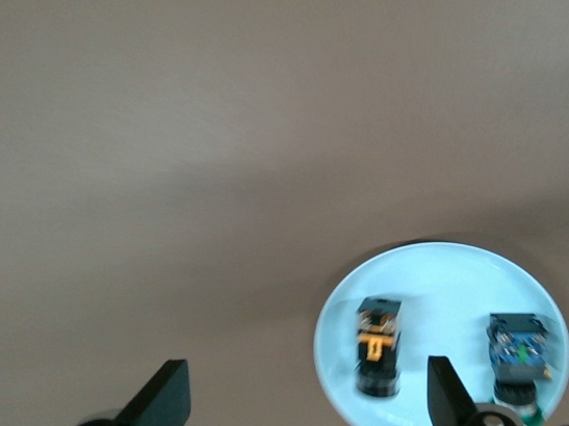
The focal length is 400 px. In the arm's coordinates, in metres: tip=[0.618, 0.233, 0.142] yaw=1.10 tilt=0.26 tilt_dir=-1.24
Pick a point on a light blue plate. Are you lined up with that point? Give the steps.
Light blue plate: pixel (449, 286)
Where the gripper would land: (357, 243)
Error right in the image ≈ 0.069 m
Error up in the image ≈ -0.029 m
Image right, in the arm's axes = (cos(yaw), sin(yaw)) = (cos(1.10), sin(1.10)) = (0.454, 0.891)
Image up, in the arm's axes = (-sin(yaw), cos(yaw)) = (-0.891, 0.454)
Move = error right × image right + error up × image up = 0.069 × (0.454, 0.891) + (-0.029) × (-0.891, 0.454) = (0.057, 0.048) m
Goal = tip + move = (0.618, 0.233) + (0.057, 0.048) = (0.675, 0.281) m
Distance to move = √(0.057² + 0.048²) = 0.075 m
Lined up (within 0.02 m)? 0.075 ≥ 0.02, so no
